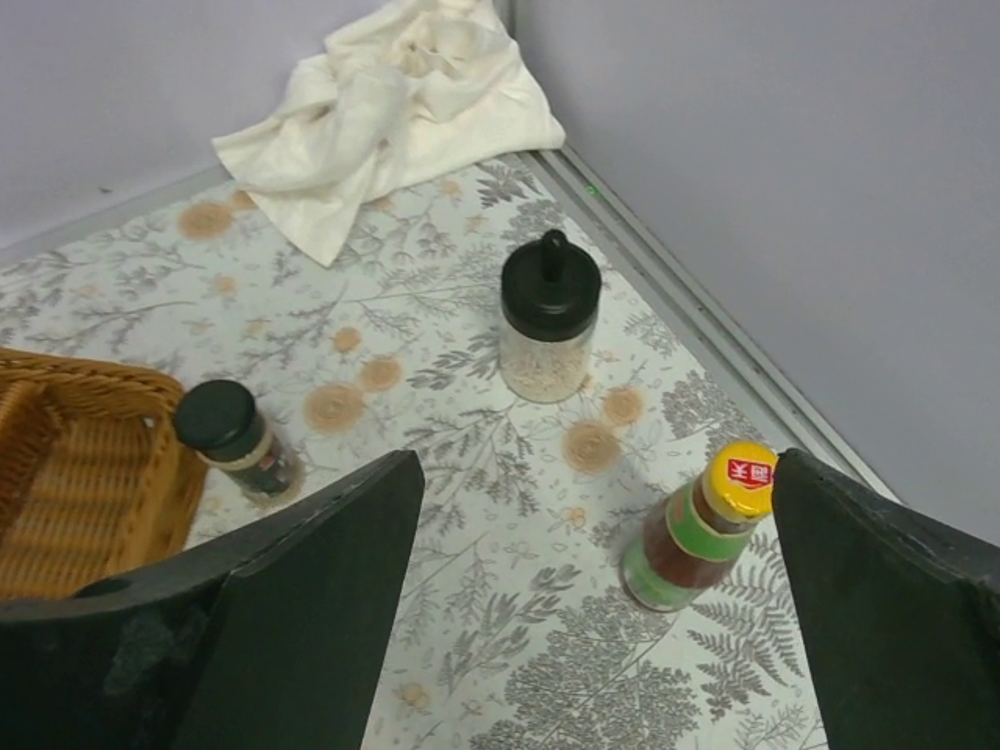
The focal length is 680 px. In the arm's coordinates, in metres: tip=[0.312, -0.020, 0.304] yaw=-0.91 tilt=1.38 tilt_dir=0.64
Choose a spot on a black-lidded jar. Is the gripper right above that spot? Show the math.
Black-lidded jar: pixel (224, 428)
Where the gripper would land: (546, 648)
Error right in the image ≈ -0.174 m
Error up in the image ≈ 0.092 m
Image right, in the arm's axes = (cos(yaw), sin(yaw)) = (cos(-0.91), sin(-0.91)) = (0.614, -0.790)
Image up, in the arm's axes = (-sin(yaw), cos(yaw)) = (0.790, 0.614)
Move = error right × image right + error up × image up = -0.174 × (0.614, -0.790) + 0.092 × (0.790, 0.614) = (-0.034, 0.194) m
Target = tip + move = (0.312, -0.020) + (-0.034, 0.194) = (0.278, 0.174) m
Length of the move = √((-0.034)² + 0.194²) = 0.197 m
Lined up (within 0.02 m)? 0.197 ≥ 0.02, so no
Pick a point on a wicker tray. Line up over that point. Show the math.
Wicker tray: pixel (63, 472)
Where the gripper would land: (546, 648)
Error right in the image ≈ -0.310 m
Error up in the image ≈ 0.099 m
Image right, in the arm's axes = (cos(yaw), sin(yaw)) = (cos(-0.91), sin(-0.91)) = (0.614, -0.790)
Image up, in the arm's axes = (-sin(yaw), cos(yaw)) = (0.790, 0.614)
Move = error right × image right + error up × image up = -0.310 × (0.614, -0.790) + 0.099 × (0.790, 0.614) = (-0.112, 0.306) m
Target = tip + move = (0.312, -0.020) + (-0.112, 0.306) = (0.200, 0.286) m
Length of the move = √((-0.112)² + 0.306²) = 0.326 m
Lined up to begin with (within 0.02 m)? 0.326 ≥ 0.02, so no
